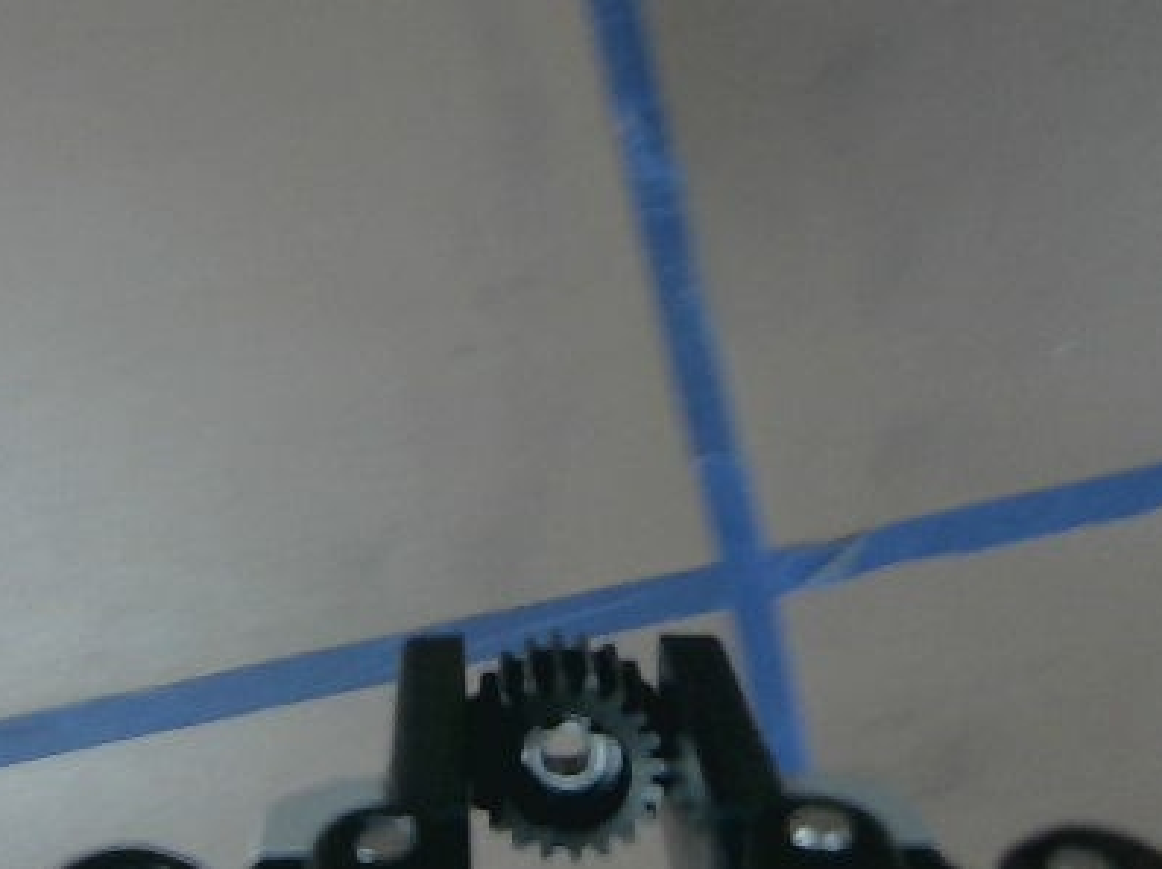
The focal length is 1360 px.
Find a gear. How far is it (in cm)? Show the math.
Pixel: (566, 738)
Edge pixels: (565, 644), (575, 855)
Apparent size = sqrt((575 - 565)^2 + (855 - 644)^2) = 211 px
Real size: about 2.2 cm
Depth = focal length * real size / apparent size = 1360 * 2.2 / 211 = 14.2 cm
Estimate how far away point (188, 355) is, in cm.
25.9
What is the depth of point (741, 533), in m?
0.270
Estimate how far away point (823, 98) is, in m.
0.256
